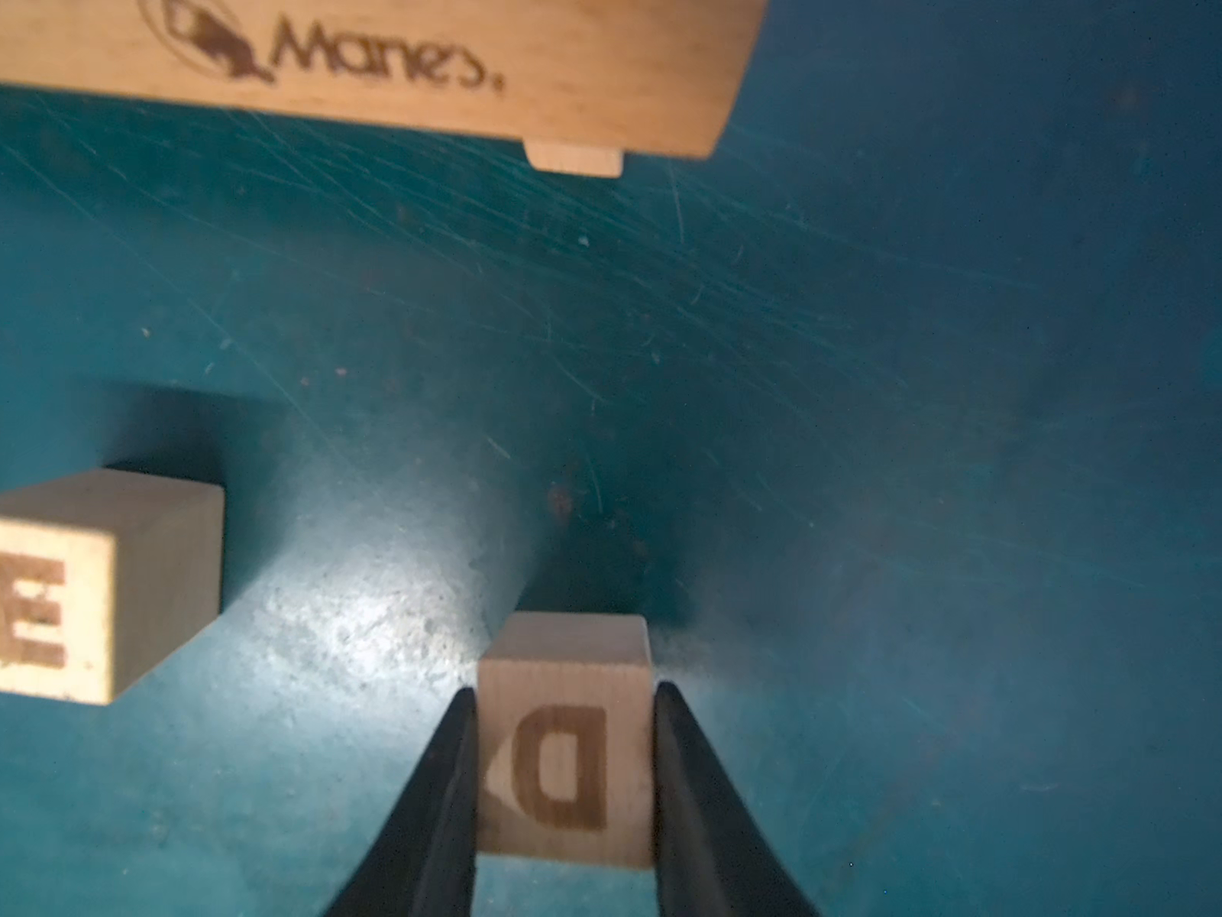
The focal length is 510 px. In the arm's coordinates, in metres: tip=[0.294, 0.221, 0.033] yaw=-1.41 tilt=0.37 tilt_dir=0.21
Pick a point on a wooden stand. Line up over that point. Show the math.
Wooden stand: at (617, 74)
Going straight down, the gripper lands at: (577, 737)
Error right in the image ≈ 0.002 m
Error up in the image ≈ 0.090 m
Image right, in the arm's axes = (cos(yaw), sin(yaw)) = (cos(-1.41), sin(-1.41)) = (0.160, -0.987)
Image up, in the arm's axes = (-sin(yaw), cos(yaw)) = (0.987, 0.160)
Move = error right · image right + error up · image up = 0.002 · (0.160, -0.987) + 0.090 · (0.987, 0.160) = (0.089, 0.012) m
Target = tip + move = (0.294, 0.221) + (0.089, 0.012) = (0.383, 0.233) m
Distance to move = √(0.089² + 0.012²) = 0.090 m
Already lined up (within 0.02 m)? 0.090 ≥ 0.02, so no
